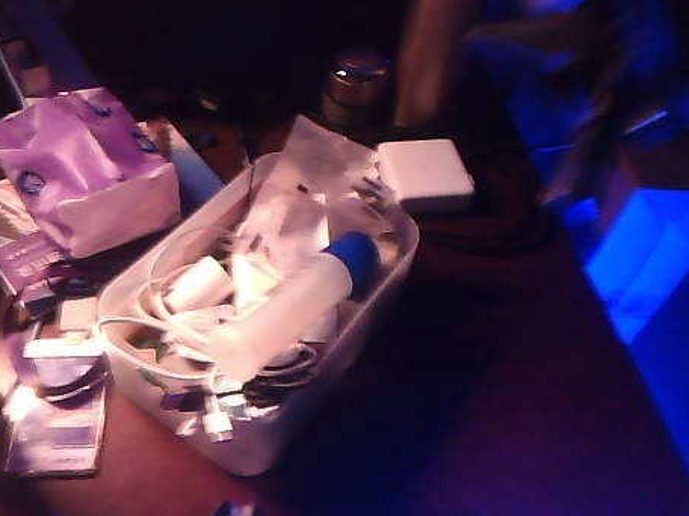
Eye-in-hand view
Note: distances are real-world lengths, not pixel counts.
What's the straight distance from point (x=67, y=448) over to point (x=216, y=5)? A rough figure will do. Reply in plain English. approx 58 centimeters
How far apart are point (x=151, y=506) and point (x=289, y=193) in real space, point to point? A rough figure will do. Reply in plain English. About 25 centimeters, straight-line.
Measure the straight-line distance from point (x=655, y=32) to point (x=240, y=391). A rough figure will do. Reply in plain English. 29 centimeters or so.
